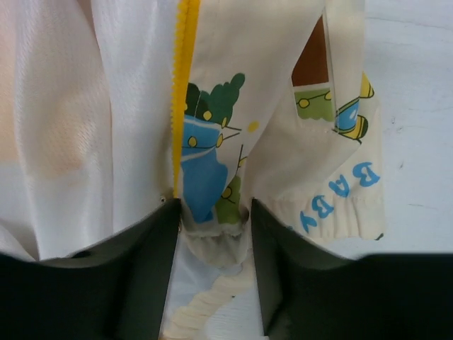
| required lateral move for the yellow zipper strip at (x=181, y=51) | left |
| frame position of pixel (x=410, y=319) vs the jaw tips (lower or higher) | lower |
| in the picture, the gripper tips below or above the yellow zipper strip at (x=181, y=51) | below |
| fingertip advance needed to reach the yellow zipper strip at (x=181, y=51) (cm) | 2 |
